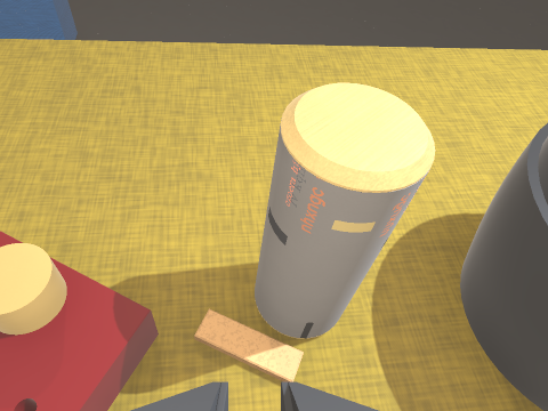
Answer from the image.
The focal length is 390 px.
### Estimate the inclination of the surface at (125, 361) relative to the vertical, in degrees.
Roughly 0 deg.

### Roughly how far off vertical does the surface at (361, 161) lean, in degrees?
Roughly 90 deg.

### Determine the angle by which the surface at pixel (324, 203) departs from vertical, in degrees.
Roughly 0 deg.

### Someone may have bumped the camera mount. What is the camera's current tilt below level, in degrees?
Roughly 51 deg.

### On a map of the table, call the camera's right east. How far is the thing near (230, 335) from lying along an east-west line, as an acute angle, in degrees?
Roughly 22 deg.

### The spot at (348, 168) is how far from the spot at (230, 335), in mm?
Roughly 131mm.

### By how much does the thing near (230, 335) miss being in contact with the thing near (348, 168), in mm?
Roughly 5mm.

